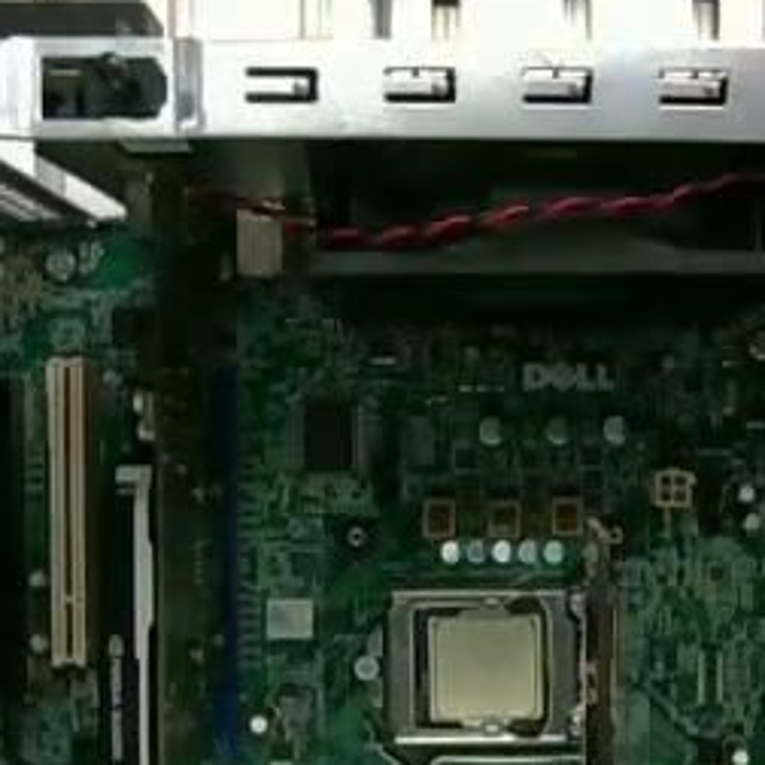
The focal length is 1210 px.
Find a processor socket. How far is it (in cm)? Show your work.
Pixel: (484, 663)
Edge pixels: (484, 590), (484, 751)
Span in the image = 751 - 590 = 161 px
Real span ≈ 4.7 cm
Distance = focal length × real span / span in the image = 1210 × 4.7 / 161 = 35.3 cm
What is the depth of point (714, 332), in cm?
35.4
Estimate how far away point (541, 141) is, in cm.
19.7
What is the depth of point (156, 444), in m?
0.278
